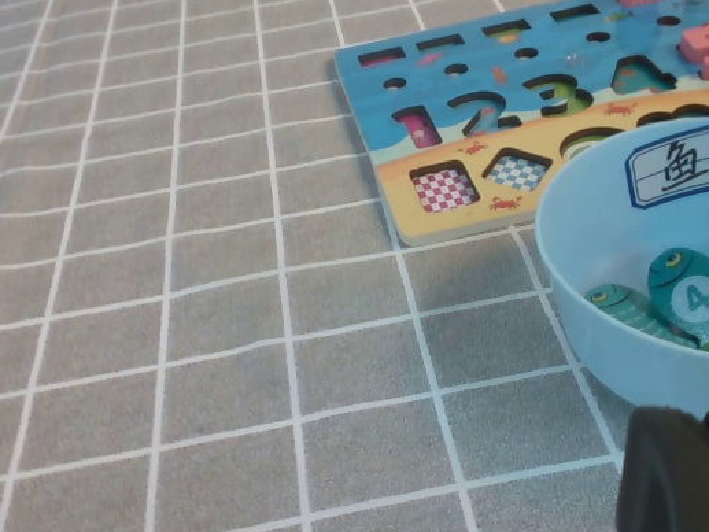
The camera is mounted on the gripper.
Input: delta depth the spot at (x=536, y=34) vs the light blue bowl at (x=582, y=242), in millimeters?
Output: around 185 millimeters
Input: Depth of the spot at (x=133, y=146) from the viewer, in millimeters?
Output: around 493 millimeters
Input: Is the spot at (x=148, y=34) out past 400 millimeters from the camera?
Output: yes
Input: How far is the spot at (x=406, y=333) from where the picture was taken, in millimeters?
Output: around 334 millimeters
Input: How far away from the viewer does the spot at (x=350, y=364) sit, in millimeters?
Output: around 327 millimeters
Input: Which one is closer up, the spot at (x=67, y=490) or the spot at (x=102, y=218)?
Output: the spot at (x=67, y=490)
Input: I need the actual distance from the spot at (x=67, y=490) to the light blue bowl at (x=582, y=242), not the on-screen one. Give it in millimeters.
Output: around 212 millimeters
